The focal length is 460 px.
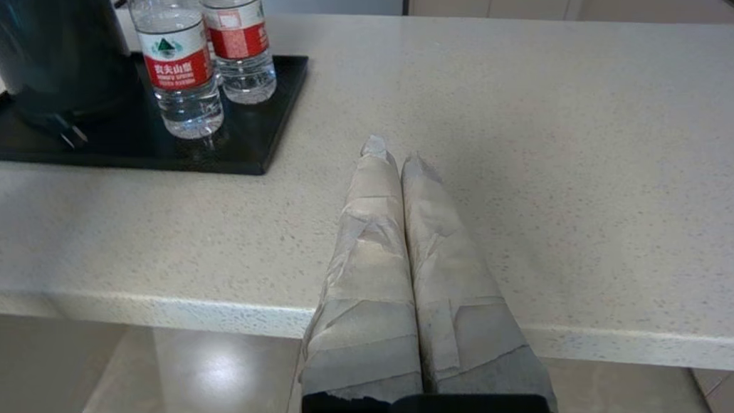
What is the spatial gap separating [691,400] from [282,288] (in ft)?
4.057

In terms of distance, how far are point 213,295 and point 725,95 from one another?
2.085 feet

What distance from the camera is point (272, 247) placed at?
1.247ft

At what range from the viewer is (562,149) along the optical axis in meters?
0.483

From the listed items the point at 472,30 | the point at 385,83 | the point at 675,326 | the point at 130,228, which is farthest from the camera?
the point at 472,30

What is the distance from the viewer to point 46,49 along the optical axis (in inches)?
18.14

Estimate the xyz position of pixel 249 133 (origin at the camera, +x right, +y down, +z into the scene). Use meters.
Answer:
(-0.128, -0.079, 0.493)

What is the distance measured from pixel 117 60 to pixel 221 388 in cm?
92.0

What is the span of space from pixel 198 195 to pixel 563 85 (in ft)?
1.496

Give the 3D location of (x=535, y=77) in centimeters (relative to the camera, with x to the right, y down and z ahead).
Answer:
(21.7, -16.6, 59.2)

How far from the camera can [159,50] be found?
420mm

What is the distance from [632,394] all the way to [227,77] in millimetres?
1209

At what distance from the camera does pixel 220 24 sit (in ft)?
1.575

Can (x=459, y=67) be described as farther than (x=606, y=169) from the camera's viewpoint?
Yes

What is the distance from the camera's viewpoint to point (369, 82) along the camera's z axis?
1.908ft

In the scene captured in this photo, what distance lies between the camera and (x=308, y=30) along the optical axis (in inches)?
27.47

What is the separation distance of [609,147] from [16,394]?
1.147 meters

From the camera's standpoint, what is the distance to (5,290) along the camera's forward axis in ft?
1.140

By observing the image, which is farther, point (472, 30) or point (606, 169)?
point (472, 30)

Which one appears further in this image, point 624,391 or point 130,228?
point 624,391

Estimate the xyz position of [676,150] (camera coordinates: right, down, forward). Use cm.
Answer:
(32.7, -5.9, 48.4)

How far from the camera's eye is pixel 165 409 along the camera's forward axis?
1157mm

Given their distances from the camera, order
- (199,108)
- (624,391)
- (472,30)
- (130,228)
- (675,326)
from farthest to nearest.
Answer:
(624,391) > (472,30) > (199,108) > (130,228) > (675,326)
